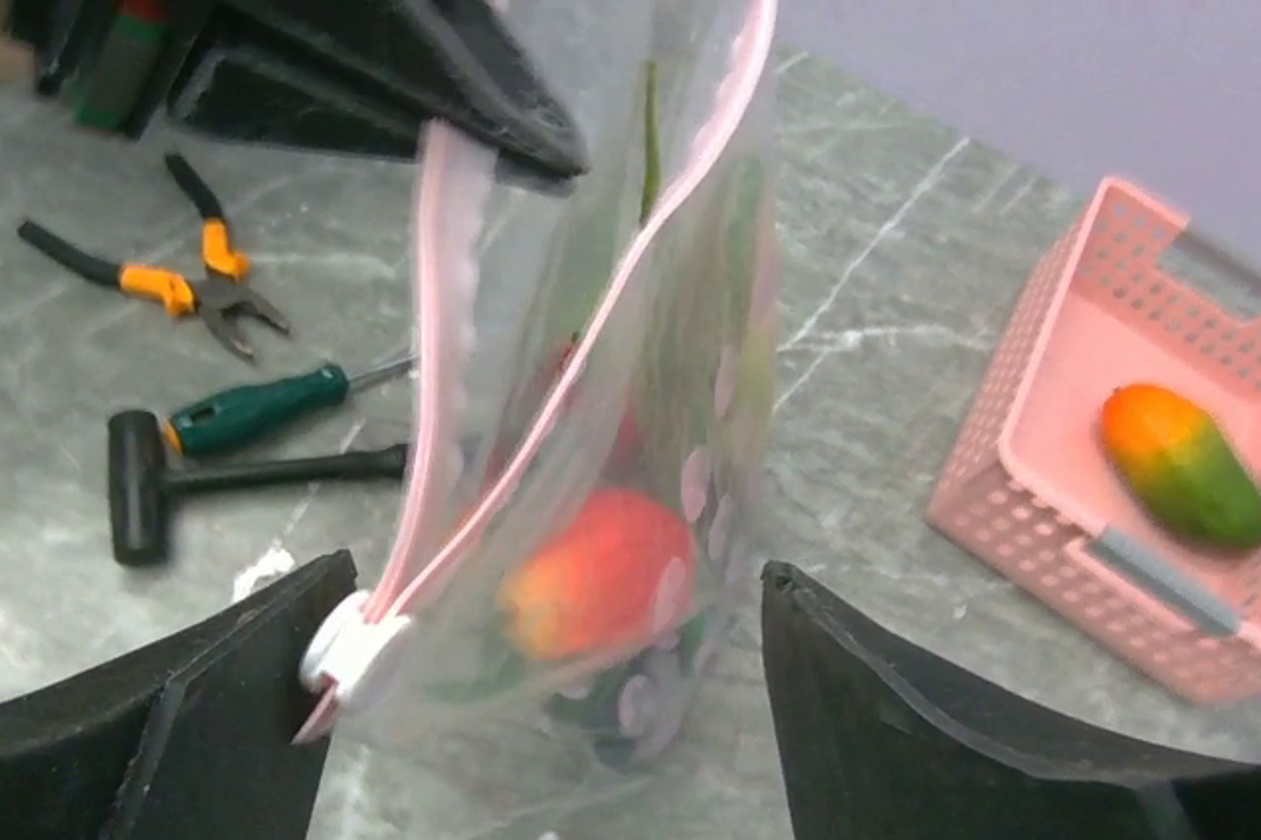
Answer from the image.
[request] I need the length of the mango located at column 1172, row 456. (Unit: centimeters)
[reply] 11.6
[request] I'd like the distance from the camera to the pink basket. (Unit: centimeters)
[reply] 41.7
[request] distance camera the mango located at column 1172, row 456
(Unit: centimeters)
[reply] 51.6
